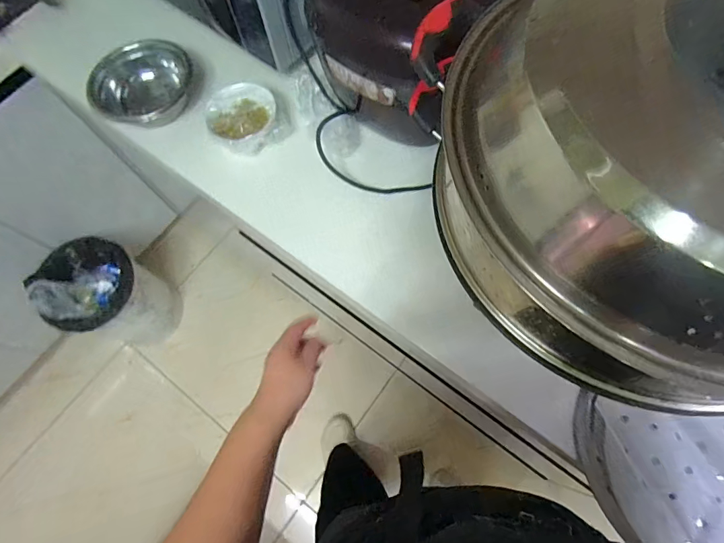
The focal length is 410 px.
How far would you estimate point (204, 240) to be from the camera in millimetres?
1487

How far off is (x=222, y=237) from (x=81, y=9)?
0.767 metres

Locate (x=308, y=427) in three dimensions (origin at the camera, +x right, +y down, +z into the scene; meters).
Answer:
(-0.172, 0.503, 1.308)

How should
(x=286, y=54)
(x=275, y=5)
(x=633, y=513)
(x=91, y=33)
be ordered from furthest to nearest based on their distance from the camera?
1. (x=91, y=33)
2. (x=286, y=54)
3. (x=275, y=5)
4. (x=633, y=513)

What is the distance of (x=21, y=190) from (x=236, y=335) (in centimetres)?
77.9

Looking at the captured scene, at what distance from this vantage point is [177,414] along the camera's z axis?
1.464 meters

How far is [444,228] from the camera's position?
373 millimetres

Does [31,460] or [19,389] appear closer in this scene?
[31,460]

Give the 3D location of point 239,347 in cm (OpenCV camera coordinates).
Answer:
(-46.6, 28.7, 154.2)

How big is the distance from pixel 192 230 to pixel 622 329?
1462mm

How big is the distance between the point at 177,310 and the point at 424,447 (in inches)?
38.84

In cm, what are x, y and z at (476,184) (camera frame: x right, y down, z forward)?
(8.2, -6.3, 29.4)

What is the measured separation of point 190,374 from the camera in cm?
149.1

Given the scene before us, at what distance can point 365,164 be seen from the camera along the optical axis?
0.656 m

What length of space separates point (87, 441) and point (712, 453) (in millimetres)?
1585

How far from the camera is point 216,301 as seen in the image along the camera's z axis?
1.526 meters

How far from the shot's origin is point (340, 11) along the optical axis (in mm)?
503

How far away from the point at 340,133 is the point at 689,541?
2.217 feet

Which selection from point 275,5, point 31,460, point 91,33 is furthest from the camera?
point 31,460

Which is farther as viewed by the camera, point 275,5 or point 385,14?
point 275,5

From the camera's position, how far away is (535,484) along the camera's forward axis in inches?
36.25

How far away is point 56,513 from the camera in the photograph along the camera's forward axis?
4.074ft

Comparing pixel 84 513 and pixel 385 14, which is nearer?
pixel 385 14
